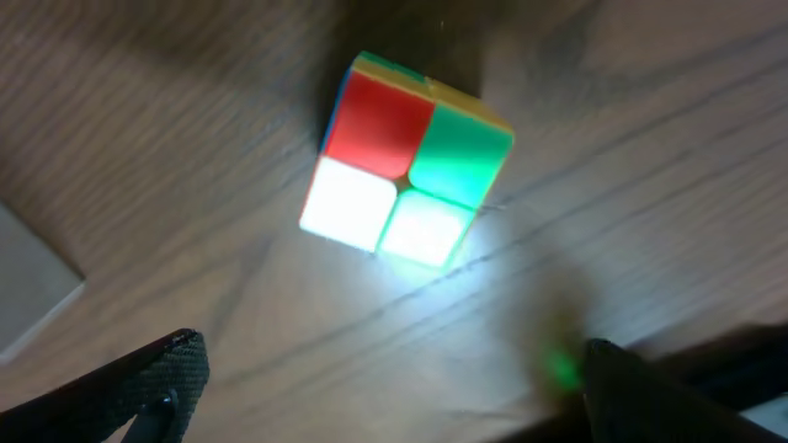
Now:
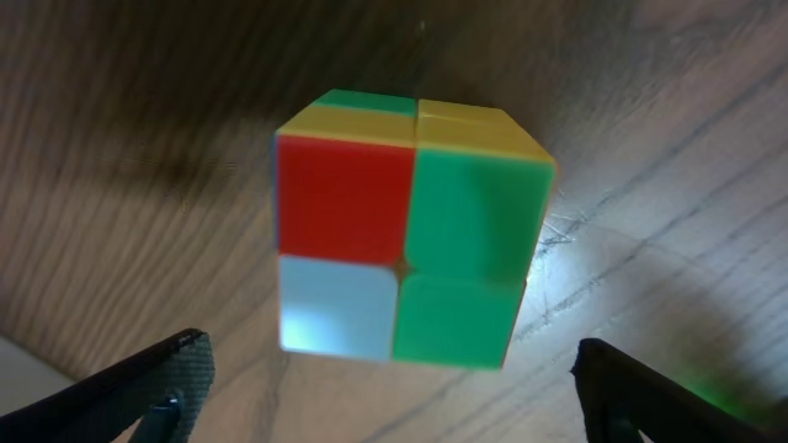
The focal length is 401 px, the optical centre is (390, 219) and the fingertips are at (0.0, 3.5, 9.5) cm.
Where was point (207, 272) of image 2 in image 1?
[212, 175]
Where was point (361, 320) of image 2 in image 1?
[363, 216]
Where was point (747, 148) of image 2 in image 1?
[627, 170]
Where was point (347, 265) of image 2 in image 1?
[368, 173]
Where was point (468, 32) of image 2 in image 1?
[472, 38]
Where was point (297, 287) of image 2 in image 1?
[328, 183]
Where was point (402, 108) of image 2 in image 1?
[416, 78]
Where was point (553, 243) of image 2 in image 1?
[490, 208]
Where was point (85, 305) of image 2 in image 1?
[86, 179]
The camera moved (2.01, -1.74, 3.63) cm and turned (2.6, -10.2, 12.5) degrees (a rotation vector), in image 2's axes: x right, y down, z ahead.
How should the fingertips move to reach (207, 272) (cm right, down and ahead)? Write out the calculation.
Match in image 1: (212, 175)
Lens distortion: small
Corrected for the turn = (212, 175) rotated by (-2.6, 10.2, -12.5) degrees = (289, 225)
Parallax in x = 289 − 207 = 82 px
Pixels from centre = 289 − 390 = -101 px
Depth = (focal length × move right − pixels from centre × move ahead) ÷ parallax = (401 × 2.01 − (-101) × 3.63) ÷ 82 = (806.01 − (-366.63)) ÷ 82 = 1172.64 ÷ 82 = 14.3 cm
Right of the camera = (x − centre x) × depth ÷ focal length = (207 − 390) × 14.3 ÷ 401 = -6.5 cm
Down from the camera = (y − centre y) × depth ÷ focal length = (272 − 219) × 14.3 ÷ 401 = 1.9 cm
Offset = (right, down, depth) − fingertips = (-6.5, 1.9, 14.3) − (0.0, 3.5, 9.5) = (-6.5, -1.6, 4.8) cm
Between the fingers? no
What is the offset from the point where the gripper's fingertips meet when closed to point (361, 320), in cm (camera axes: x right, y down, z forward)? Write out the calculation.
Match in image 1: (363, 216)
Lens distortion: small
Corrected for the turn = (363, 216) rotated by (-2.6, 10.2, -12.5) degrees = (436, 232)
Parallax in y = 232 − 320 = -88 px
Pixels from centre = 232 − 219 = 13 px
Depth = (focal length × move down − pixels from centre × move ahead) ÷ parallax = (401 × (-1.74) − 13 × 3.63) ÷ (-88) = (-697.74 − 47.19) ÷ (-88) = -744.93 ÷ (-88) = 8.5 cm
Right of the camera = (x − centre x) × depth ÷ focal length = (361 − 390) × 8.5 ÷ 401 = -0.6 cm
Down from the camera = (y − centre y) × depth ÷ focal length = (320 − 219) × 8.5 ÷ 401 = 2.1 cm
Offset = (right, down, depth) − fingertips = (-0.6, 2.1, 8.5) − (0.0, 3.5, 9.5) = (-0.6, -1.4, -1.0) cm
Between the fingers? maybe
